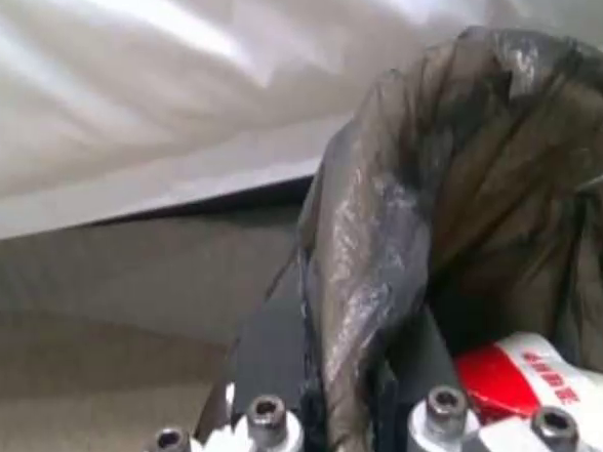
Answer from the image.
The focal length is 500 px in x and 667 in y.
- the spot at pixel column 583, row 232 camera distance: 20.5 cm
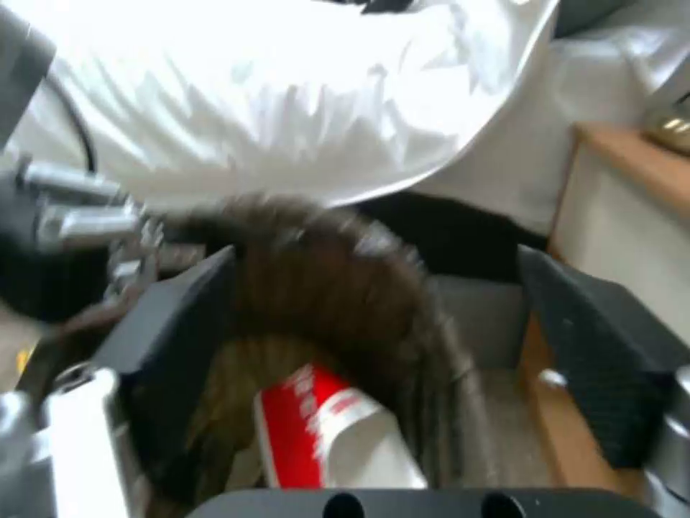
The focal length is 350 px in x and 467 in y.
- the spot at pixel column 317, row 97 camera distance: 59.6 cm
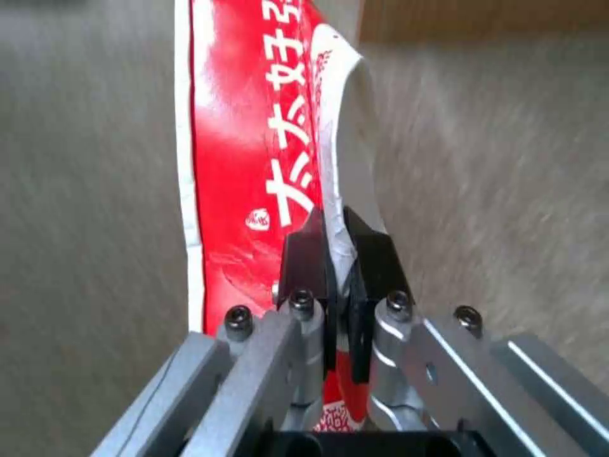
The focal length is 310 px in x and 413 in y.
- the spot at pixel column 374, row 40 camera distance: 33.1 cm
